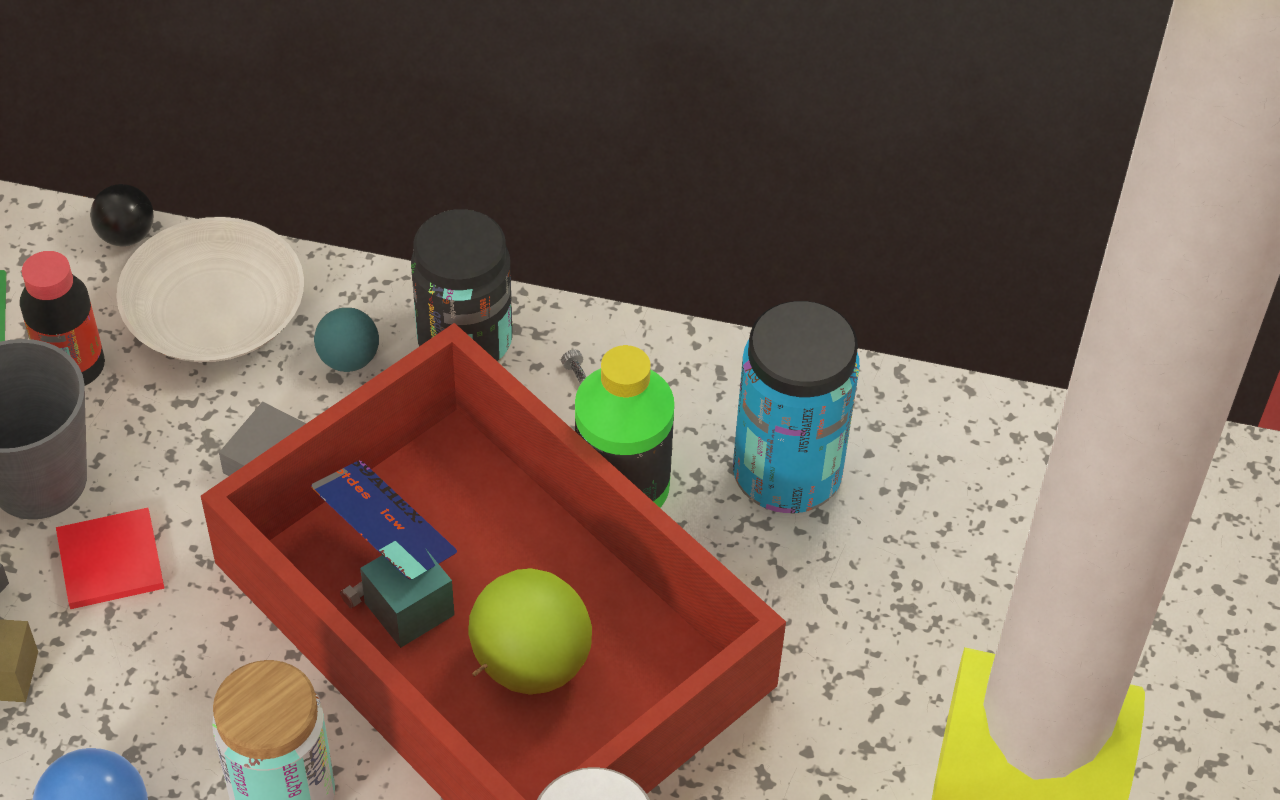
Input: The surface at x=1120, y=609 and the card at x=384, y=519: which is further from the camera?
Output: The card at x=384, y=519
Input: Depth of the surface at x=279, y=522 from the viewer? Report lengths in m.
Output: 1.50 meters
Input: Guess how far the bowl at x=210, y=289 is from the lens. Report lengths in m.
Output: 1.63 meters
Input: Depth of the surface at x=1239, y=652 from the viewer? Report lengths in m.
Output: 1.48 meters
